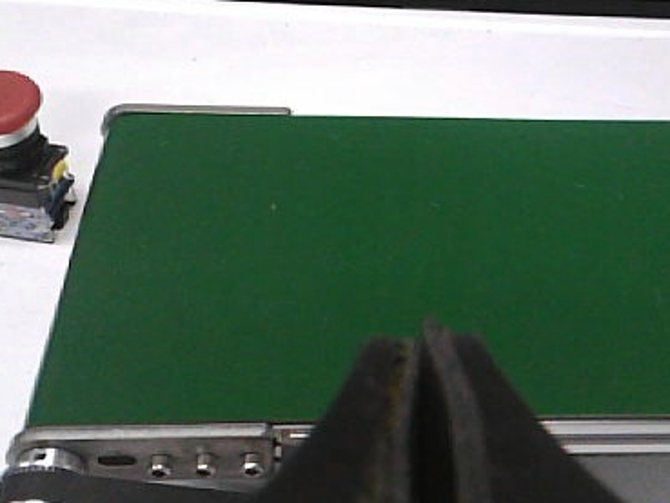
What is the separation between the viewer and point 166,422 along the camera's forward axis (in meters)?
0.295

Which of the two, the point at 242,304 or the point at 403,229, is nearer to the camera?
the point at 242,304

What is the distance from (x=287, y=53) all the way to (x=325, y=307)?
0.250m

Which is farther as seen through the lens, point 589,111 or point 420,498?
point 589,111

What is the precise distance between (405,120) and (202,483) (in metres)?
0.177

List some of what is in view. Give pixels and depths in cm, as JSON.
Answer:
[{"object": "red-capped button", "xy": [4, 149], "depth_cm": 39.4}]

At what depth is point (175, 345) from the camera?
31.6cm

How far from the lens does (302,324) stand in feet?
1.055

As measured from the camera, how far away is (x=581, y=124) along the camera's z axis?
390 mm

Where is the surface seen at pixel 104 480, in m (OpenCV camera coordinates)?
(-0.069, 0.069, 0.284)

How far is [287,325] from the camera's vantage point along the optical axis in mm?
321

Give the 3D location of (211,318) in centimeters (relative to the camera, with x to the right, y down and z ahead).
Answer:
(-4.3, 2.3, 32.3)

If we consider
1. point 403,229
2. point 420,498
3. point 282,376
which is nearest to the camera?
point 420,498

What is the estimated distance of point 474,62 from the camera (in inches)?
20.86

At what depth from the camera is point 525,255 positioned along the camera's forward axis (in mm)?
341

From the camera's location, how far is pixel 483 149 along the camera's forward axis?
1.243 feet

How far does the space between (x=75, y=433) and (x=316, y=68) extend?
0.293 metres

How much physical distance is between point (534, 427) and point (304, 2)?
510 mm
